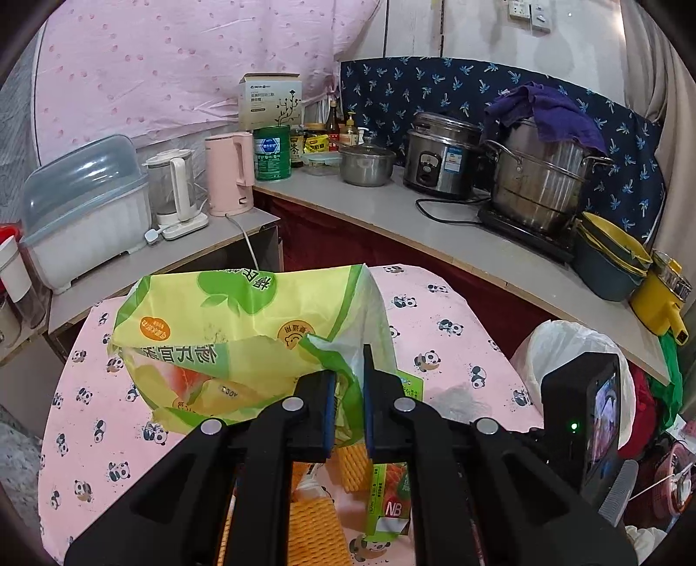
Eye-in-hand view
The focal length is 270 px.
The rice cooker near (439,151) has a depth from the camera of 68.7 centimetres.
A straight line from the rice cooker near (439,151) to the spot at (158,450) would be 88.5 centimetres long.
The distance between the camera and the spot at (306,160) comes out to 86.5 centimetres.
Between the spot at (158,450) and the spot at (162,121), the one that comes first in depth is the spot at (158,450).
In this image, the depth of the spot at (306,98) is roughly 99.6 centimetres.
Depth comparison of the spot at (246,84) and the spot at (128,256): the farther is the spot at (246,84).
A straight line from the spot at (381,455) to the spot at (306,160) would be 94.6 centimetres long.
